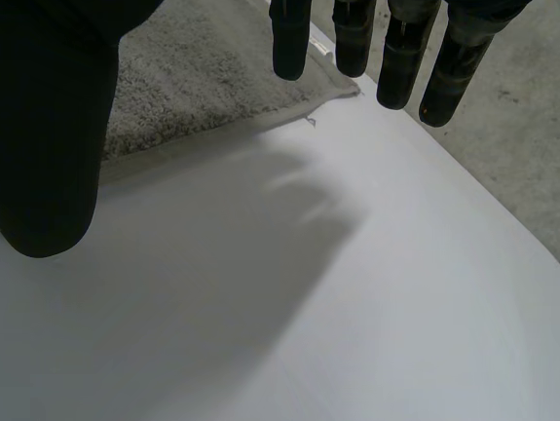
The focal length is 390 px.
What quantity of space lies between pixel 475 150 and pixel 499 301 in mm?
350

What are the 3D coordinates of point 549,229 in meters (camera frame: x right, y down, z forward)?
(0.391, 0.027, 0.555)

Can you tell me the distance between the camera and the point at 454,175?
49.2 centimetres

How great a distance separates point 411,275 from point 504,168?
42.7 cm

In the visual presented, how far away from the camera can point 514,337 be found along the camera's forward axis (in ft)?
0.854

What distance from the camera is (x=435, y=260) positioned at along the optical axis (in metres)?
0.254

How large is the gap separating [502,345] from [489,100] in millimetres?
414

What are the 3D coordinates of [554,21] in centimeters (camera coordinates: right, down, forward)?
(34.6, -23.8, 48.4)

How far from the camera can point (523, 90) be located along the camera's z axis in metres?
0.519

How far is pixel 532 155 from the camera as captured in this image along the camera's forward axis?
0.538 metres

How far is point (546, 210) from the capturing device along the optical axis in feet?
1.804

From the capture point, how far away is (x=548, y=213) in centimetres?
55.0

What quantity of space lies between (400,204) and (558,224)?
41.0cm

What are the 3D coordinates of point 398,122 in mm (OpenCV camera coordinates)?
(152, -113, 492)

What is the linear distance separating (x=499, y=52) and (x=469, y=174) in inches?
6.67

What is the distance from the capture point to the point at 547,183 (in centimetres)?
53.9

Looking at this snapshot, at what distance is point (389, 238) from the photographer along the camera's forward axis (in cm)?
23.3

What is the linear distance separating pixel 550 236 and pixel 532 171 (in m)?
0.101
